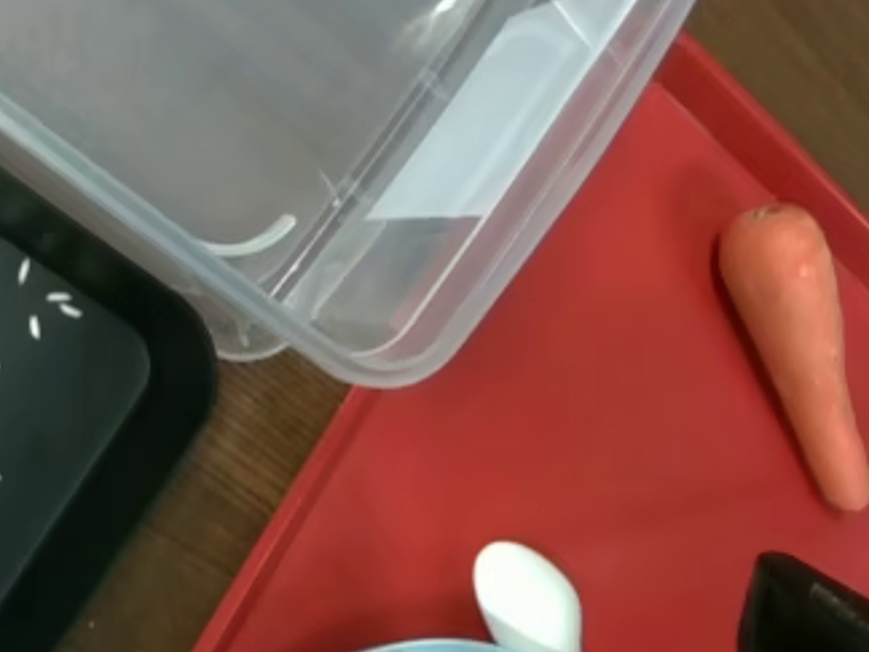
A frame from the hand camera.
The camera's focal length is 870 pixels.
If the carrot located at (x=776, y=258) were slid sideways to the farther side edge of the photo, which edge would it reach, left or right? Format: JSON
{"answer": "left"}
If a spotlight sweeping sideways lit the carrot located at (x=776, y=258) first and then the white spoon located at (x=524, y=594), which way was it moving, left or right? Format: JSON
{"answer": "left"}
In image coordinates where y increases downward, which object has the smaller y value: the carrot located at (x=776, y=258) or the white spoon located at (x=524, y=594)? Format: JSON
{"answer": "the carrot"}
